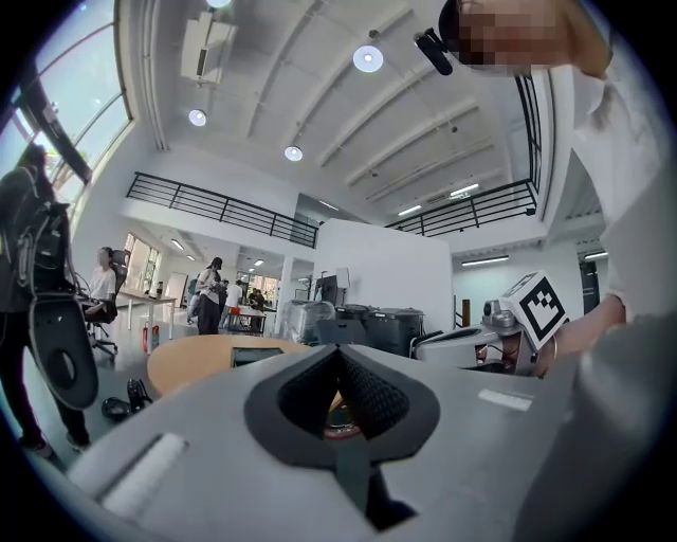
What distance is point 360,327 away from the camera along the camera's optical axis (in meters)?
1.332

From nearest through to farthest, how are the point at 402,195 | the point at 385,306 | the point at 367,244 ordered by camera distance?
the point at 385,306
the point at 367,244
the point at 402,195

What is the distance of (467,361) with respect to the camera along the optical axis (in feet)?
0.438

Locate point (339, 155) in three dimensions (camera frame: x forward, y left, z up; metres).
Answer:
(5.007, -0.059, 4.098)

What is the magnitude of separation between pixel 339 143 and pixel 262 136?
7.866 ft

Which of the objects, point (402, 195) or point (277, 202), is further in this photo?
point (402, 195)

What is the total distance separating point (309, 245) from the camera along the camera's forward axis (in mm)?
5120

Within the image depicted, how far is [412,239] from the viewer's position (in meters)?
2.302

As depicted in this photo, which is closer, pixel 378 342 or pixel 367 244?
pixel 378 342

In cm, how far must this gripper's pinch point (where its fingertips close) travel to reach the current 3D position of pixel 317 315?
158.0

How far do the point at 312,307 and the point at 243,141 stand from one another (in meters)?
5.560

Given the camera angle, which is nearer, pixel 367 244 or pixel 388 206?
pixel 367 244

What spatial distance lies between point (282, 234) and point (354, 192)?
157.33 inches

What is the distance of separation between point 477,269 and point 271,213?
5883 millimetres

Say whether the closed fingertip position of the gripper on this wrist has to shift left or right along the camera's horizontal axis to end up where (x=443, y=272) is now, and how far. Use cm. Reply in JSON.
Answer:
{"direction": "right", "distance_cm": 136.7}

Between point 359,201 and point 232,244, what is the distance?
17.400 ft

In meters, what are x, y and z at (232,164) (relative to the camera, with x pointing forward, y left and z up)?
(3.612, 3.022, 3.016)

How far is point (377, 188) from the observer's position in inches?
252.06

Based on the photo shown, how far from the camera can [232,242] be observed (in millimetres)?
3592

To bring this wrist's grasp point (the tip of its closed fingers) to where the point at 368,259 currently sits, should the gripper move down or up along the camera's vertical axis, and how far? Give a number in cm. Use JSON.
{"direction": "up", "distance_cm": 23.3}

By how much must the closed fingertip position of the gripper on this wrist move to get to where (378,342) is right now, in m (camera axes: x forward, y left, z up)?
(1.397, -0.405, -0.688)

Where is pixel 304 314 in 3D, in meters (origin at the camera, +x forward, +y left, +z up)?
(1.548, 0.333, -0.458)

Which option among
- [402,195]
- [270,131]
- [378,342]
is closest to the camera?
[378,342]

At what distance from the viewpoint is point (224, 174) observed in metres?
3.487

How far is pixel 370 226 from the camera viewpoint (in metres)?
3.105

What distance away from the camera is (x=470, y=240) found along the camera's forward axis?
298.1 cm

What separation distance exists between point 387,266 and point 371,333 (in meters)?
1.316
